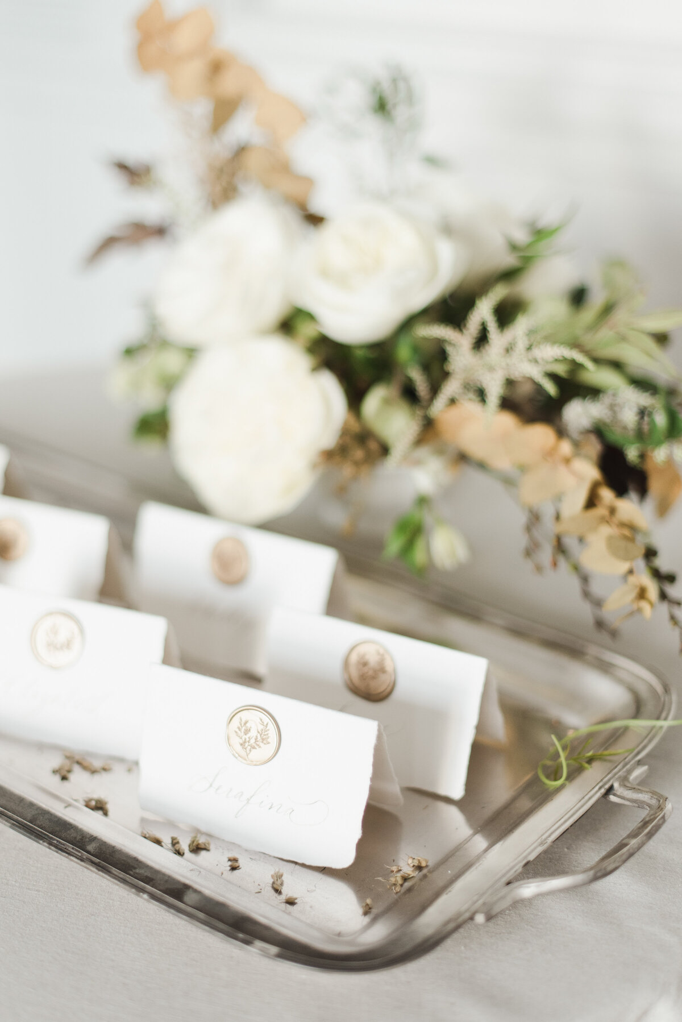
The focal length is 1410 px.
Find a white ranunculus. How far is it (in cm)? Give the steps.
Pixel: (254, 425)
Opposite edges: (217, 513), (290, 341)
Apparent size = sqrt((290 - 217)^2 + (513 - 341)^2) = 187 px
True size: about 9.1 cm
Depth = focal length * true size / apparent size = 1410 * 9.1 / 187 = 68.6 cm
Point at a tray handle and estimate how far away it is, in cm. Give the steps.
Pixel: (602, 865)
Opposite edges: (475, 922), (666, 797)
Apparent size = sqrt((666 - 475)^2 + (922 - 797)^2) = 228 px
True size: about 8.2 cm
Depth = focal length * true size / apparent size = 1410 * 8.2 / 228 = 50.7 cm
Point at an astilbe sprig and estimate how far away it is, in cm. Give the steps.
Pixel: (495, 356)
Opposite edges: (446, 360), (581, 352)
Apparent size = sqrt((581 - 446)^2 + (360 - 352)^2) = 135 px
True size: about 6.1 cm
Depth = focal length * true size / apparent size = 1410 * 6.1 / 135 = 63.7 cm
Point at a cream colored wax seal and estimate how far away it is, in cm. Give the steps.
Pixel: (370, 671)
Opposite edges: (360, 642), (379, 700)
Apparent size = sqrt((379 - 360)^2 + (700 - 642)^2) = 61 px
True size: about 2.5 cm
Depth = focal length * true size / apparent size = 1410 * 2.5 / 61 = 57.8 cm
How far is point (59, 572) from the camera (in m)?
0.638
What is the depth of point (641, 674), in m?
0.622
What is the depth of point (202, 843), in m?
0.528
